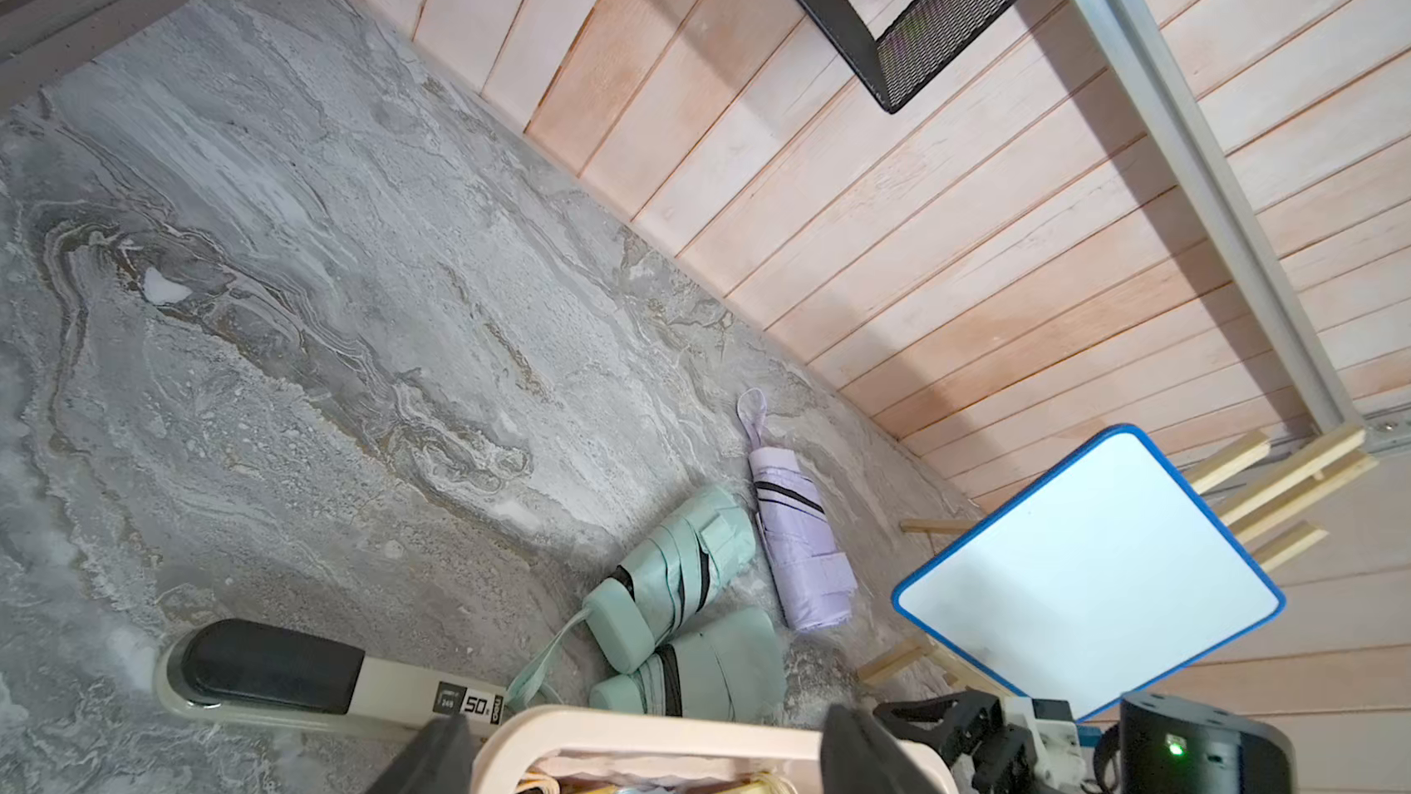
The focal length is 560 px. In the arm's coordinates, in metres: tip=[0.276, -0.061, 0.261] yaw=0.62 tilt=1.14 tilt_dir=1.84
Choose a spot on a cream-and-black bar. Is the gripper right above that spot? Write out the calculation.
Cream-and-black bar: at (243, 673)
Spot straight below the gripper: (333, 766)
Error right in the picture ≈ -0.052 m
Error up in the picture ≈ 0.027 m
Picture right, in the arm's axes = (cos(yaw), sin(yaw)) = (cos(0.62), sin(0.62)) = (0.814, 0.581)
Picture up, in the arm's axes = (-sin(yaw), cos(yaw)) = (-0.581, 0.814)
Move = error right × picture right + error up × picture up = -0.052 × (0.814, 0.581) + 0.027 × (-0.581, 0.814) = (-0.058, -0.008) m
Target = tip + move = (0.276, -0.061) + (-0.058, -0.008) = (0.218, -0.069) m
Distance to move = √((-0.058)² + (-0.008)²) = 0.059 m
Lined up (within 0.02 m)? 0.059 ≥ 0.02, so no
